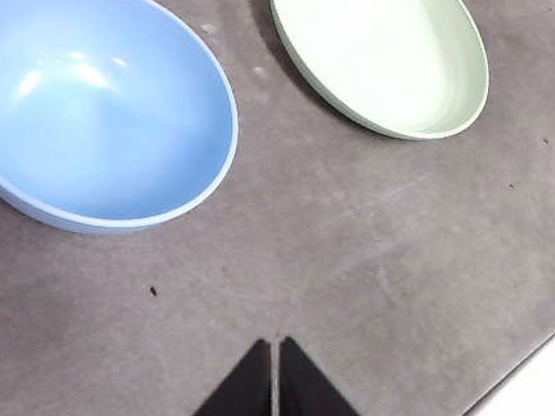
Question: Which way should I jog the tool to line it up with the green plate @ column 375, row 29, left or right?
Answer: right

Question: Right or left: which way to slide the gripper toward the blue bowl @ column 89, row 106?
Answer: left

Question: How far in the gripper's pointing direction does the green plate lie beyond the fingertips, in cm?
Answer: 39.9

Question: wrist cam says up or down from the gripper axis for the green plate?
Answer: up

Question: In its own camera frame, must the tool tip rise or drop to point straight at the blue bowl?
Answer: up

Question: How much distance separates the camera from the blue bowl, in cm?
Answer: 32.8

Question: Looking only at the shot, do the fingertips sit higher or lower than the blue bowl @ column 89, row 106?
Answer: lower

